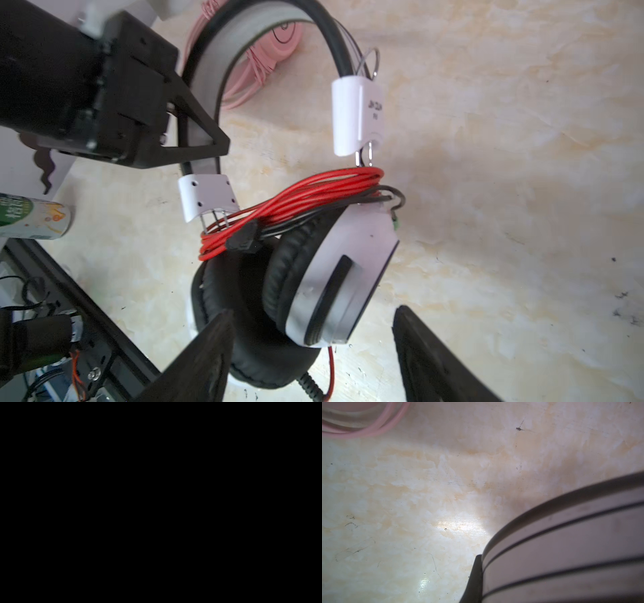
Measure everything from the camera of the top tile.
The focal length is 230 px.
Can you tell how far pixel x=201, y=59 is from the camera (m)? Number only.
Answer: 0.165
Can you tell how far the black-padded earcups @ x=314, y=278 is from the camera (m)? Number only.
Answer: 0.106
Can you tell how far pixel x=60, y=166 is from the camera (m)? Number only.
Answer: 0.517
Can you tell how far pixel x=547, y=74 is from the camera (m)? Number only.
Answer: 0.257
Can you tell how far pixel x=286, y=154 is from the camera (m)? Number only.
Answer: 0.332
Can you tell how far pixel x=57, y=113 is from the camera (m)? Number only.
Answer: 0.111
